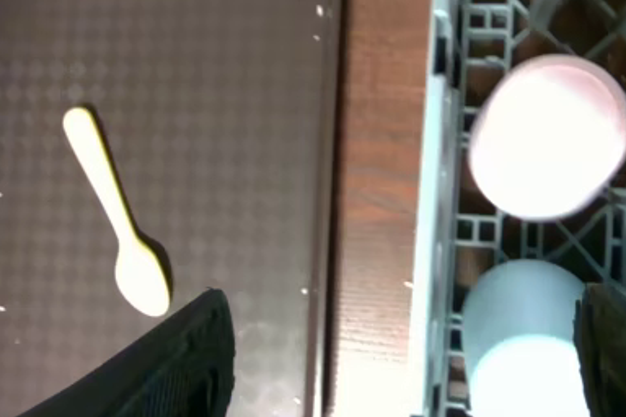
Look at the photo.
Q1. To push the pink cup toward the gripper, which side of it should your hand go on, right or left, as seen from the camera?
A1. right

Q2. If the robot shifts sideways to the camera's right, does it go toward or away from the pink cup?
A2. toward

